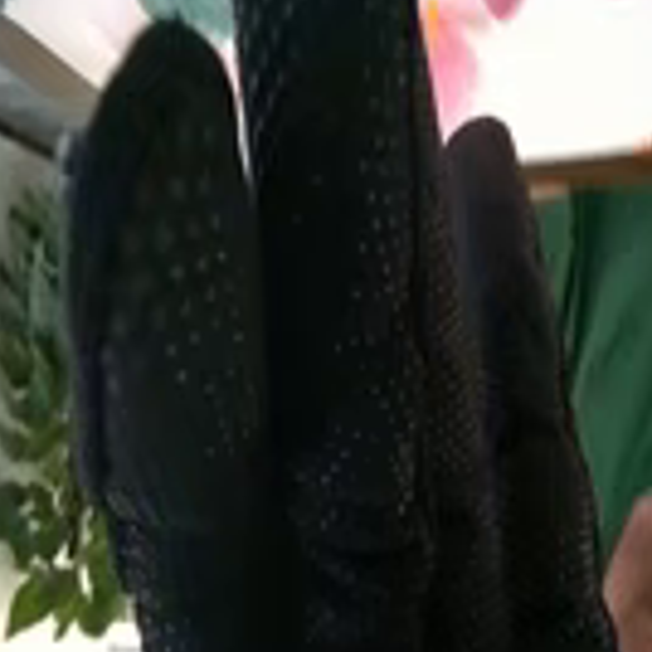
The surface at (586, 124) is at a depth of 0.294 m.
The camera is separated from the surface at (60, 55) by 0.254 m.
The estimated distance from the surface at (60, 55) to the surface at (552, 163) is 0.277 m.
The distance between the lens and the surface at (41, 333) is 2.569 m.
